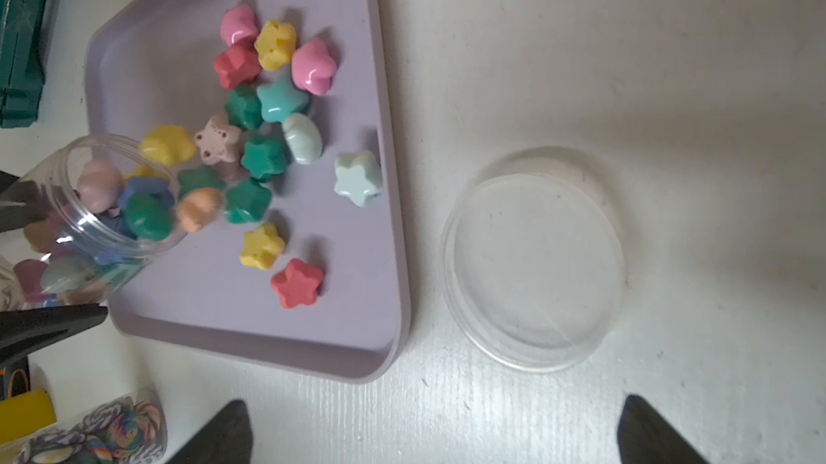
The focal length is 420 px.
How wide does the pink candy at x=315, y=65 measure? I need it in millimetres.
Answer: around 22 millimetres
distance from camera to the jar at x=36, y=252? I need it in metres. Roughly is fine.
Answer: around 0.21 metres
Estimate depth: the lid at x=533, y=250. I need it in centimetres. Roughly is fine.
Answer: around 16 centimetres
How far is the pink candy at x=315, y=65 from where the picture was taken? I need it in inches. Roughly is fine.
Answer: around 8 inches
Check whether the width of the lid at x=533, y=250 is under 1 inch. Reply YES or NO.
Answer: NO
